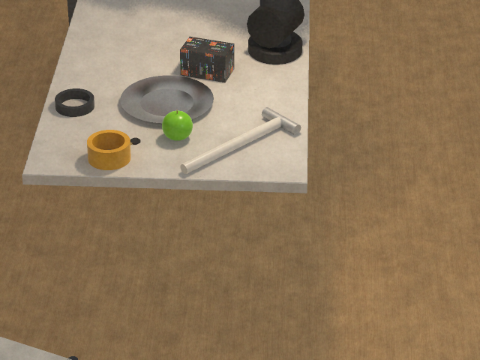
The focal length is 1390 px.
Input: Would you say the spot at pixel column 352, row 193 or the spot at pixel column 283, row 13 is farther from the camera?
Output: The spot at pixel column 352, row 193, it's more distant.
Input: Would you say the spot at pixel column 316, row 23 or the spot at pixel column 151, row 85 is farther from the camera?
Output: The spot at pixel column 316, row 23, it's more distant.
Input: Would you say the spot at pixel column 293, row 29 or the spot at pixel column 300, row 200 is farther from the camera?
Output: The spot at pixel column 300, row 200, it's more distant.
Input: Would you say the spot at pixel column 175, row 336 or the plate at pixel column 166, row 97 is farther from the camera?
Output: The spot at pixel column 175, row 336, it's more distant.
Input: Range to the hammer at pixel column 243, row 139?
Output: The camera is 10.8 ft from the hammer at pixel column 243, row 139.
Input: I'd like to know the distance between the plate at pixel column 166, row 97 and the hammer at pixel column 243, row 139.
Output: Approximately 1.0 ft.
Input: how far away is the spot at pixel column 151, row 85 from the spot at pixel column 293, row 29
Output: ~1.3 ft
